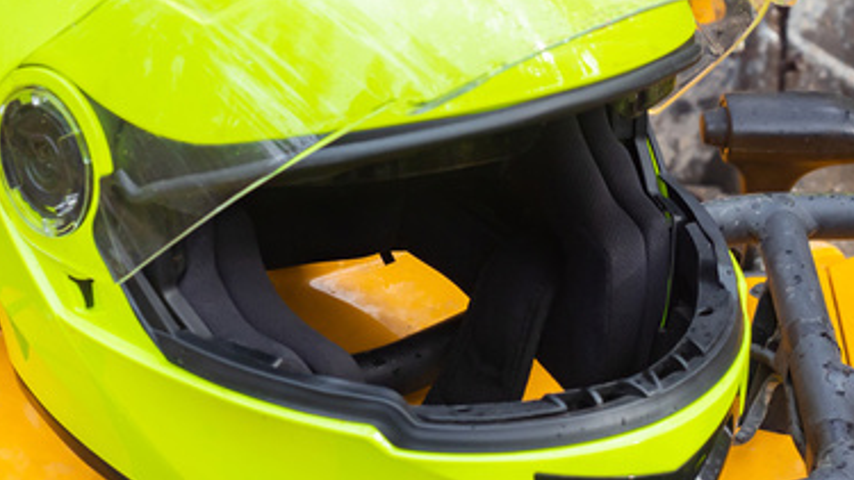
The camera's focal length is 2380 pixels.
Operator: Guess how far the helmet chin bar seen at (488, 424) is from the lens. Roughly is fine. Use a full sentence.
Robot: The distance from the camera to the helmet chin bar seen at (488, 424) is 77 centimetres.
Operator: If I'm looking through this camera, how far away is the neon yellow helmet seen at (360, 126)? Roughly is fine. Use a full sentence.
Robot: The estimated depth of the neon yellow helmet seen at (360, 126) from the camera is 74 centimetres.
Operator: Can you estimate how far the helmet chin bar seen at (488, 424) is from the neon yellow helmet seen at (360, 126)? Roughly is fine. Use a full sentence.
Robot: The distance separating the neon yellow helmet seen at (360, 126) and the helmet chin bar seen at (488, 424) is roughly 11 centimetres.
